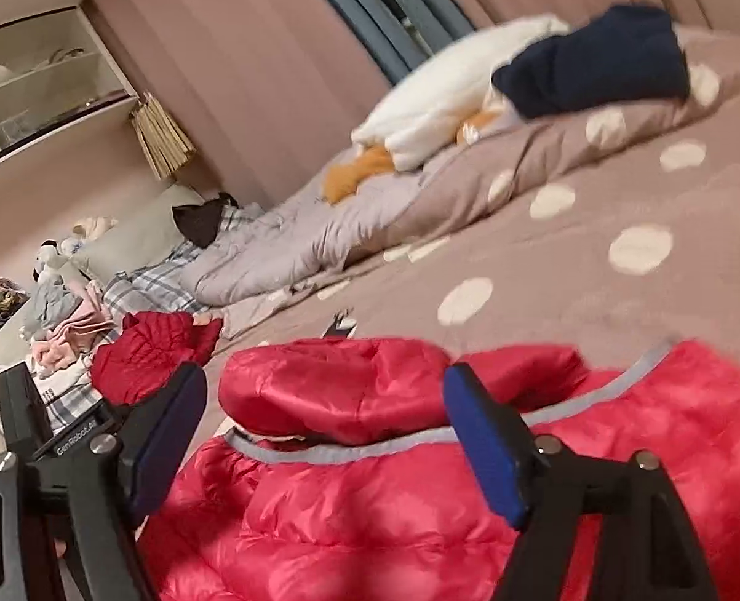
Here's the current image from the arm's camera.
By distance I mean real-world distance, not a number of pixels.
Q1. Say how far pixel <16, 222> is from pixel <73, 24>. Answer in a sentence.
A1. Measured in 3D, the distance from pixel <16, 222> to pixel <73, 24> is 1181 millimetres.

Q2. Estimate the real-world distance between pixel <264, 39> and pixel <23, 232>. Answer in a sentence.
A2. Measured point to point, pixel <264, 39> and pixel <23, 232> are 1318 millimetres apart.

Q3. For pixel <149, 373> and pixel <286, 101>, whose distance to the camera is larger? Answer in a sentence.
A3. Out of pixel <149, 373> and pixel <286, 101>, the one further from the camera is pixel <286, 101>.

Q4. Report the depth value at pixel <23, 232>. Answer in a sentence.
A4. In this image, the depth of pixel <23, 232> is roughly 1063 millimetres.

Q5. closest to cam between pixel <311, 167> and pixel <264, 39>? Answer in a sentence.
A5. Checking pixel <311, 167> against pixel <264, 39>, the one with less depth is pixel <264, 39>.

